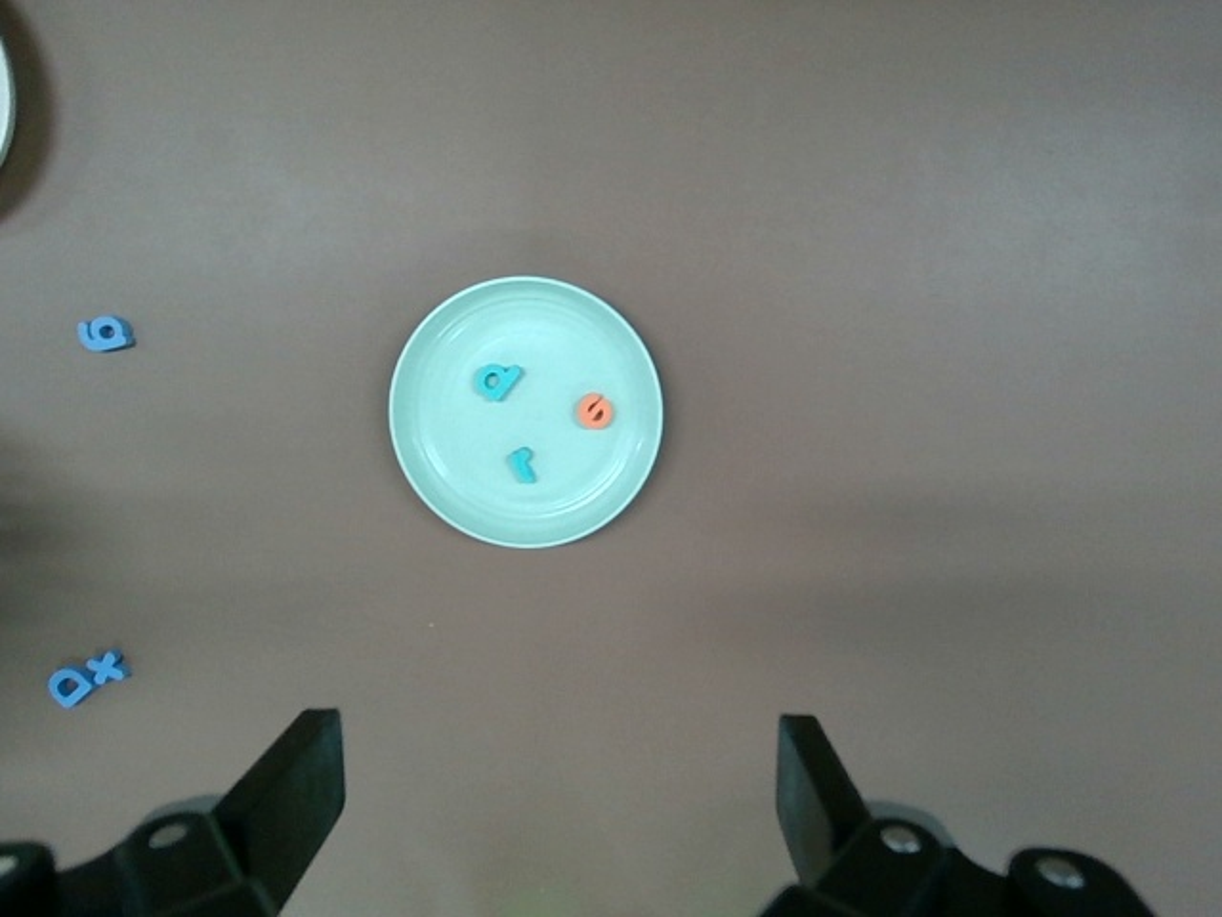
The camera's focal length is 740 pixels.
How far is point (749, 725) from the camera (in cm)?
60.8
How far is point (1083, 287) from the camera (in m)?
0.55
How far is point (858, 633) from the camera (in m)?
0.59
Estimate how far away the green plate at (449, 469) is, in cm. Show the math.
True span ≈ 19.9 cm
Opposite edges: (388, 412), (663, 412)
Span in the image = 663 - 388 = 275 px
Depth = focal length · true span / span in the image = 740 · 19.9 / 275 = 53.5 cm
